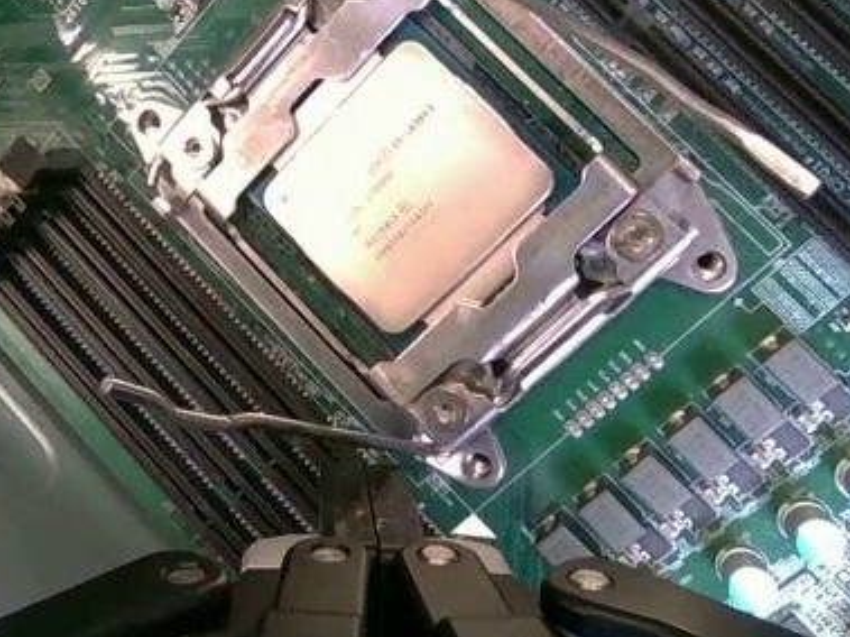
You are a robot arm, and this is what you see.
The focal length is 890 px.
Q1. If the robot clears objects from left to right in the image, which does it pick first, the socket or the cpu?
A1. The cpu

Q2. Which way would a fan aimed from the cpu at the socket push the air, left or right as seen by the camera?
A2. Right

